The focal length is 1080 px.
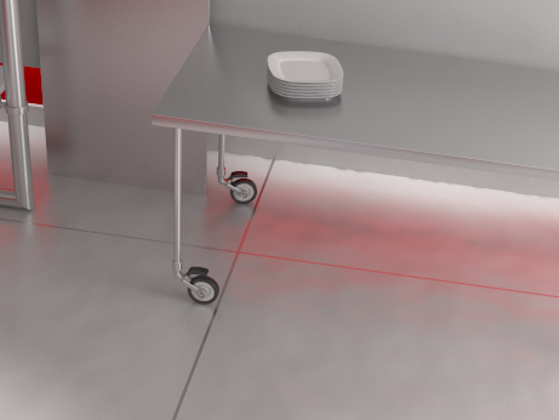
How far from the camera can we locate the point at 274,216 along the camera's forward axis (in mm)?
3996

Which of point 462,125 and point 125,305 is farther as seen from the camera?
point 125,305

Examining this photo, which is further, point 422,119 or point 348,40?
point 348,40

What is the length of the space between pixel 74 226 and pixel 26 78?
0.83m

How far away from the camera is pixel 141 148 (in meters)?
4.03

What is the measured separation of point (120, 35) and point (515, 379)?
179 centimetres

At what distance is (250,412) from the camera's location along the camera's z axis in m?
3.10

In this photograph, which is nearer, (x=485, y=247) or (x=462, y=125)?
(x=462, y=125)

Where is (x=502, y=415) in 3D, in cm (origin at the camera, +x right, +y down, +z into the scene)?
(66, 61, 313)

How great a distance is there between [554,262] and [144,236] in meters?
1.47

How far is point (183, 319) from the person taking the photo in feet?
11.3

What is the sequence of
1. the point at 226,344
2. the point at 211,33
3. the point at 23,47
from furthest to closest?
the point at 23,47
the point at 211,33
the point at 226,344

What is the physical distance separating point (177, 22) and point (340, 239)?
948 mm

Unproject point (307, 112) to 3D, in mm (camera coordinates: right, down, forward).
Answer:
(85, -291, 3222)

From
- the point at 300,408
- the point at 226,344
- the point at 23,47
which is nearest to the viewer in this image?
the point at 300,408

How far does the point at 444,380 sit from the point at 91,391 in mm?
1040

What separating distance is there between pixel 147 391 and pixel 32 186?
1.08 m

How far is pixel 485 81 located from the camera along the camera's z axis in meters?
3.49

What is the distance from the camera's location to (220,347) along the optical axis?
11.0 feet

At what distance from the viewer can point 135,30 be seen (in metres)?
3.79

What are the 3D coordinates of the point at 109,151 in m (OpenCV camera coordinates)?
(-0.62, -0.22, 4.06)

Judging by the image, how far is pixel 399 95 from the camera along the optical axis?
132 inches

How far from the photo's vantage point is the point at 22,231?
383cm
